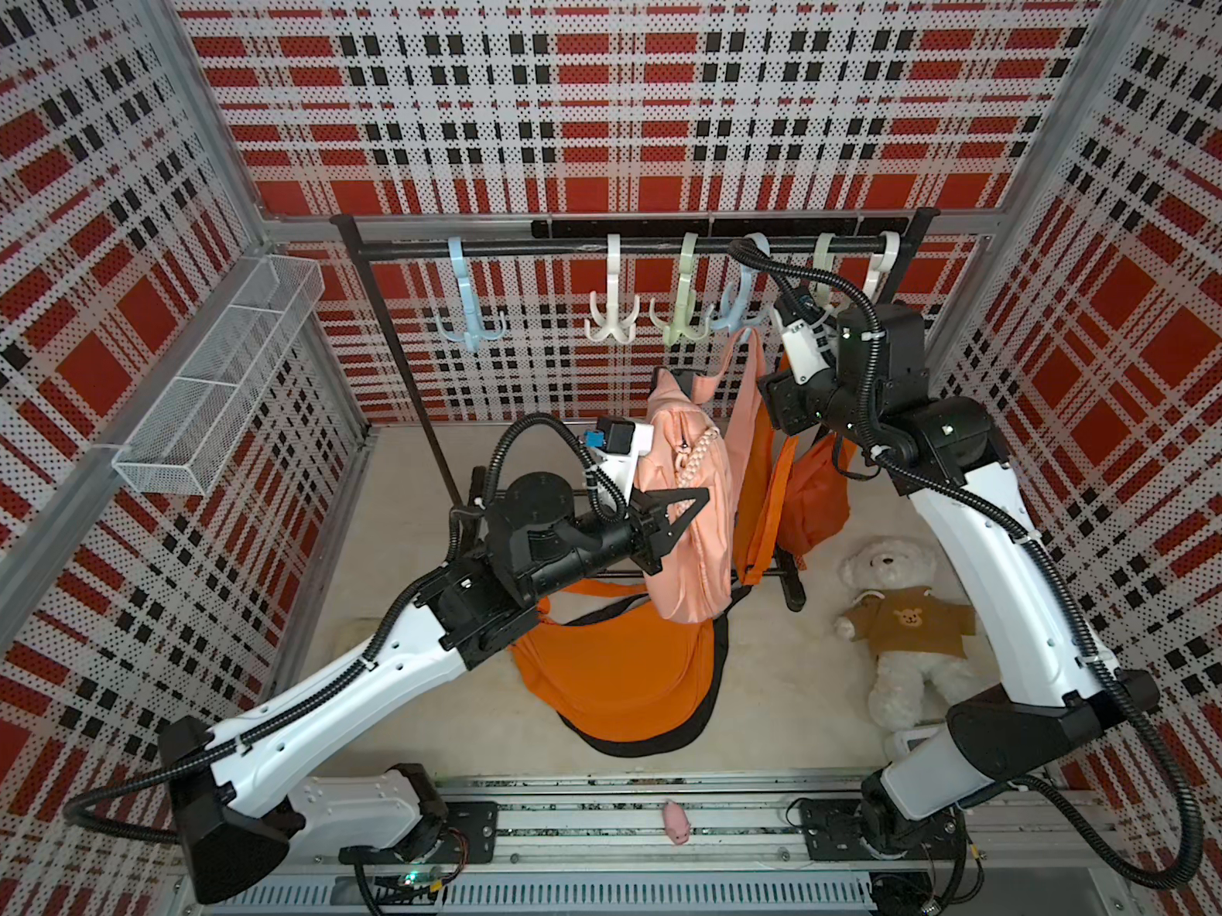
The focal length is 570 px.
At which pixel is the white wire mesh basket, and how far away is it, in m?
(272, 309), 0.812 m
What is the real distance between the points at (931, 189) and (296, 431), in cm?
115.1
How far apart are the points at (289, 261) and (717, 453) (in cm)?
75.8
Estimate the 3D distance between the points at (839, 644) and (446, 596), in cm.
67.9
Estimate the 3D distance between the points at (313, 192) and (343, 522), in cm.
57.7
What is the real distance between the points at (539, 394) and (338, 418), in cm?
42.5
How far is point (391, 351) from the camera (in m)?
0.722
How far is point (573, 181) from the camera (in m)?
0.861
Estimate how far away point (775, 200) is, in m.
0.905
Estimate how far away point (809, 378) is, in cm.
59.7
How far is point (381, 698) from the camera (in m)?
0.433
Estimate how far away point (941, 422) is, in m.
0.452
